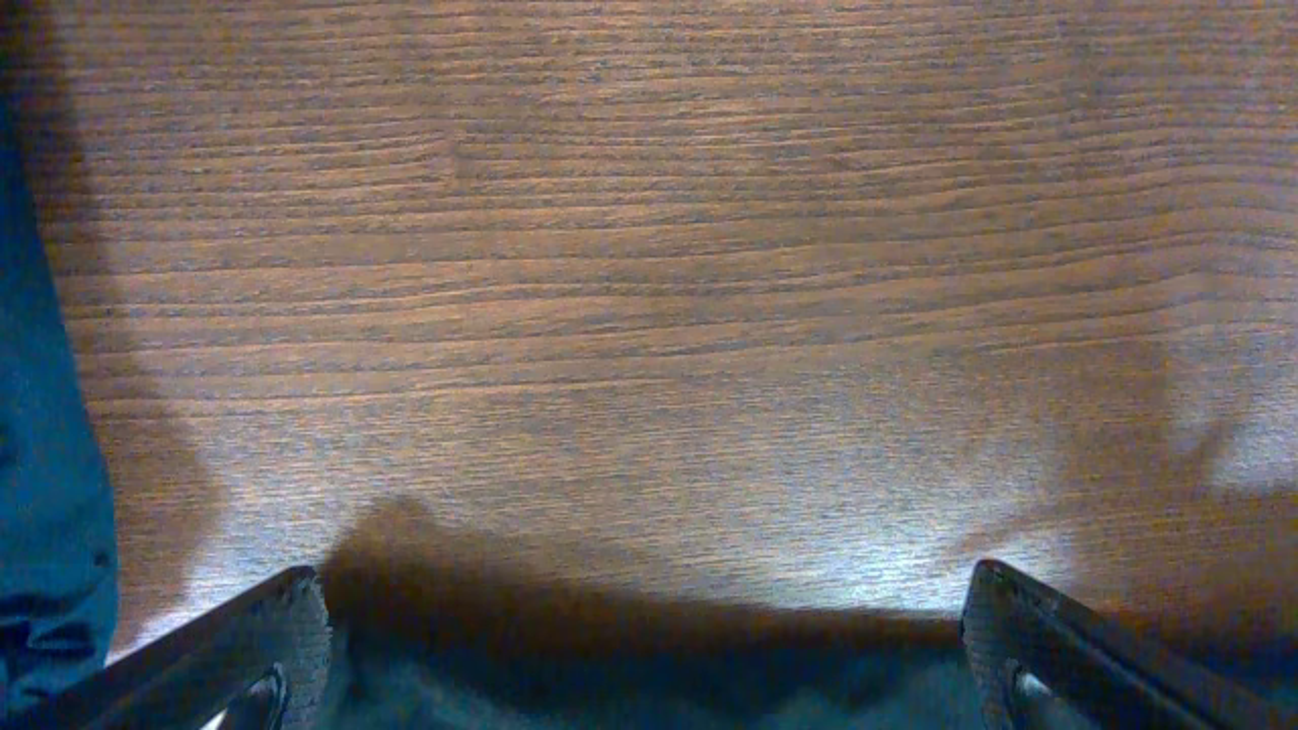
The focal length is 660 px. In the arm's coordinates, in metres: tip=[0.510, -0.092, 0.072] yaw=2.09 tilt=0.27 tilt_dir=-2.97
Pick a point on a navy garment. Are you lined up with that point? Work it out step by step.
Navy garment: pixel (55, 495)
Where the gripper would land: (619, 432)
Error right in the picture ≈ -0.127 m
Error up in the picture ≈ -0.007 m
Picture right, in the arm's axes = (cos(yaw), sin(yaw)) = (cos(2.09), sin(2.09)) = (-0.496, 0.868)
Picture up, in the arm's axes = (-sin(yaw), cos(yaw)) = (-0.868, -0.496)
Move = error right × picture right + error up × picture up = -0.127 × (-0.496, 0.868) + (-0.007) × (-0.868, -0.496) = (0.069, -0.107) m
New position = tip + move = (0.510, -0.092) + (0.069, -0.107) = (0.579, -0.199) m
Distance to move = √(0.069² + (-0.107)²) = 0.127 m
Lined up (within 0.02 m)? 0.127 ≥ 0.02, so no
